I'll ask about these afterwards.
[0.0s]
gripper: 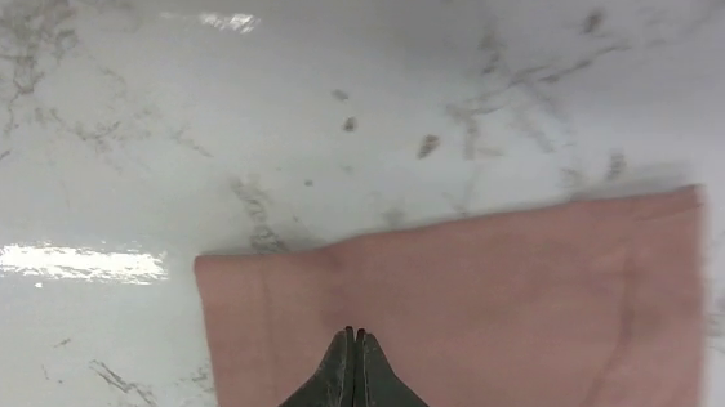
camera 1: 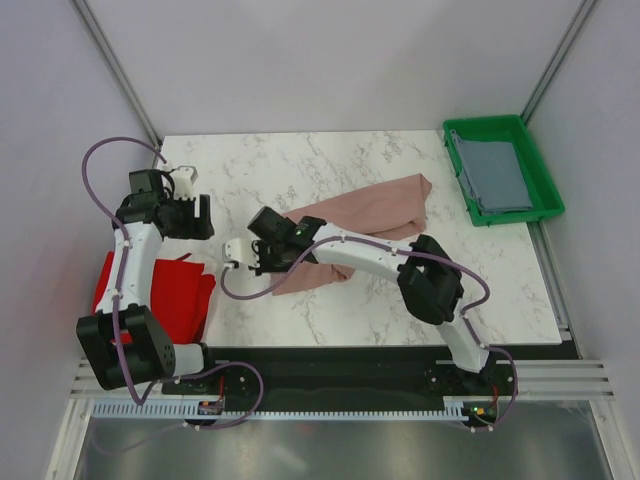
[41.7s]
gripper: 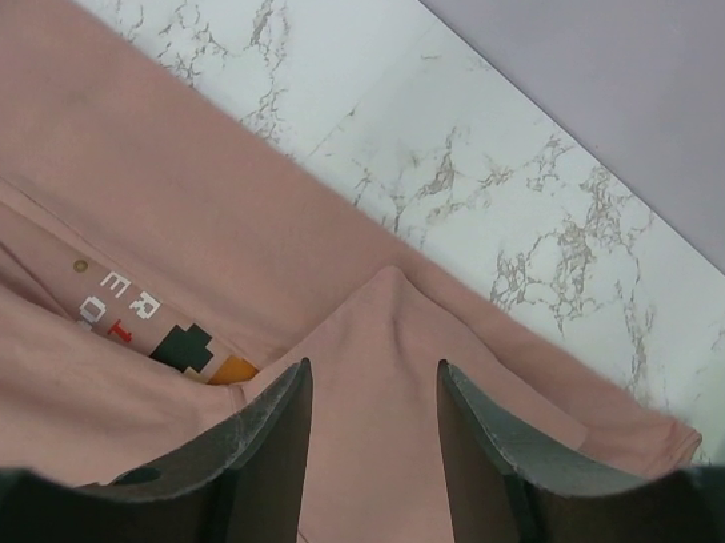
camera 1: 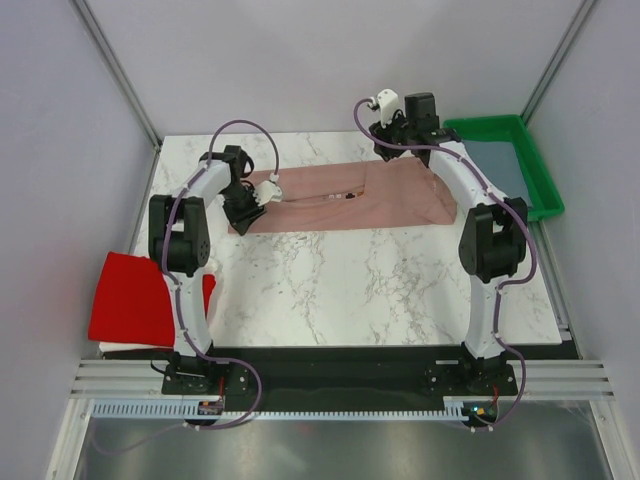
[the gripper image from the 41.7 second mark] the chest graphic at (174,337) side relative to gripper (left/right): left
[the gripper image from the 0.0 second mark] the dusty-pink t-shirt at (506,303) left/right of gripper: right
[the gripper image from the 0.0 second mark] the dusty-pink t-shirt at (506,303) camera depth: 23.5cm
